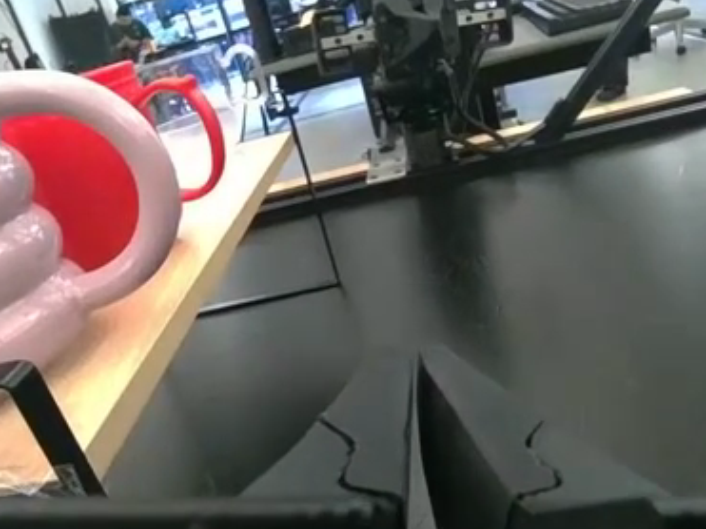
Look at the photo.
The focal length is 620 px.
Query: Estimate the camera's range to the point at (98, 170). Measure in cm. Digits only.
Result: 26.3
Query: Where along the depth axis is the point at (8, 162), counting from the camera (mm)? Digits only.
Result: 213
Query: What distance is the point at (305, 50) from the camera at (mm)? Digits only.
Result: 1234
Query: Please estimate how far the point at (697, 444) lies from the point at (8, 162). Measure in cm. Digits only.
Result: 32.7
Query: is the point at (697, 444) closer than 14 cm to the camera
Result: No
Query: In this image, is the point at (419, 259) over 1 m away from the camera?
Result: No
